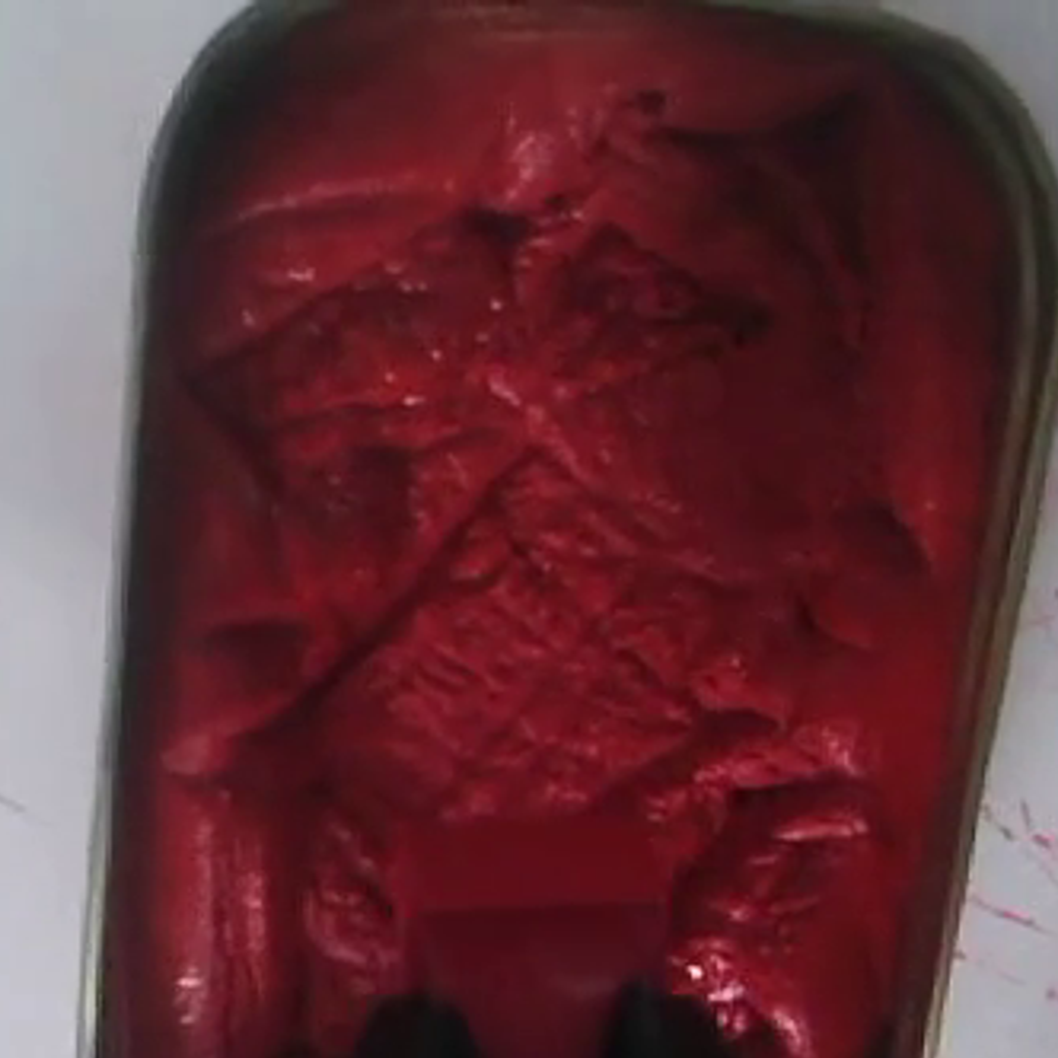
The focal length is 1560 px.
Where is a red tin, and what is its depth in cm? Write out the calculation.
Location: (116, 801)
Edges: (118, 614), (1001, 683)
Size in the image = √((1001 − 118)² + (683 − 614)²) = 886 px
Actual size ≈ 9.1 cm
Depth = focal length × actual size ÷ size in the image = 1560 × 9.1 ÷ 886 = 16.0 cm
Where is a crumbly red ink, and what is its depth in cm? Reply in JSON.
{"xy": [556, 514], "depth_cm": 15.9}
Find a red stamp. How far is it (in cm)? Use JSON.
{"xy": [530, 951], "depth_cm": 11.6}
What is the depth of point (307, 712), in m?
0.159
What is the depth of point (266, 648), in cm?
15.7
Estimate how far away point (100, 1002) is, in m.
0.160
